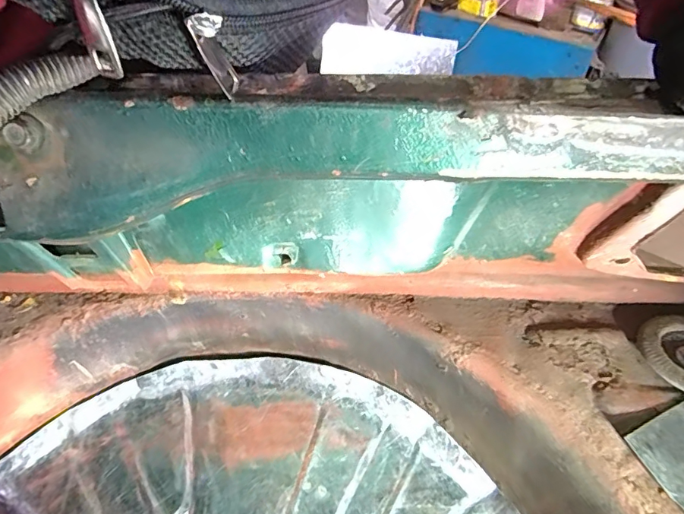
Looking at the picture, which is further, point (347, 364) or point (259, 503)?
point (347, 364)

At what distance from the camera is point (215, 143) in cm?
19.9

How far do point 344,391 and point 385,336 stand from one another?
0.09 m

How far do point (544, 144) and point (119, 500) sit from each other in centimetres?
45.1

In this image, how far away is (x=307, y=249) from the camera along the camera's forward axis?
358 mm

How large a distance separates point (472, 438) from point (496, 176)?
0.32m

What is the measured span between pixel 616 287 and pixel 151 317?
43.0 centimetres

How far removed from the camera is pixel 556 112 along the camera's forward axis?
193 mm

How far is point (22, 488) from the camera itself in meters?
0.42

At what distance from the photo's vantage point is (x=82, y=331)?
41.4cm

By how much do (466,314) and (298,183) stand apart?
216 mm

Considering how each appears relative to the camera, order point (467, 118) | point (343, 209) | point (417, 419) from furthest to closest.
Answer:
point (417, 419)
point (343, 209)
point (467, 118)

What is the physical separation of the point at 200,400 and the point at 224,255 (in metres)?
0.20

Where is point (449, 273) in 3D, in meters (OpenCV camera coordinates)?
(0.096, 0.015, 0.416)

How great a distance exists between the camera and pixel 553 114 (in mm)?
192

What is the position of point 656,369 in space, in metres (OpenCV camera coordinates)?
(0.251, 0.090, 0.369)

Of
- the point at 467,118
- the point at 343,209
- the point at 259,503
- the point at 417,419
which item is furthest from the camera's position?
the point at 417,419

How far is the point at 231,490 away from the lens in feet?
1.38

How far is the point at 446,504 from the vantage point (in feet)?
1.39

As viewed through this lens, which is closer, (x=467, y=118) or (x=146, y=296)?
(x=467, y=118)

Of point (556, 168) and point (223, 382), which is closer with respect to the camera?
point (556, 168)

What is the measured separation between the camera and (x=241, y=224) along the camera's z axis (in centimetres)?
33.3

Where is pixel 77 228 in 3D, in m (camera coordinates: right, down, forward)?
(-0.118, -0.013, 0.206)
